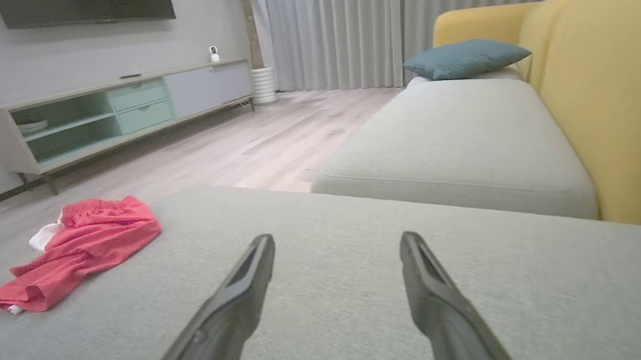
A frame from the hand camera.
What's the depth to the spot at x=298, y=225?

16.6 in

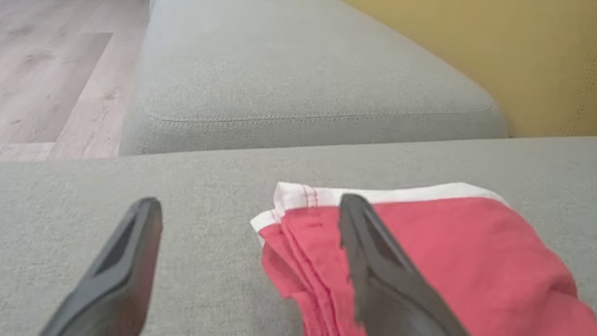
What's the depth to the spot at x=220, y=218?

12.5 in

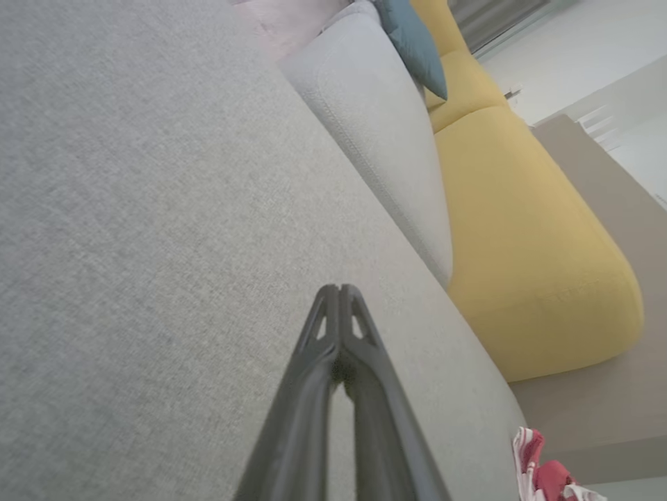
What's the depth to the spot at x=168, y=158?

7.4 in

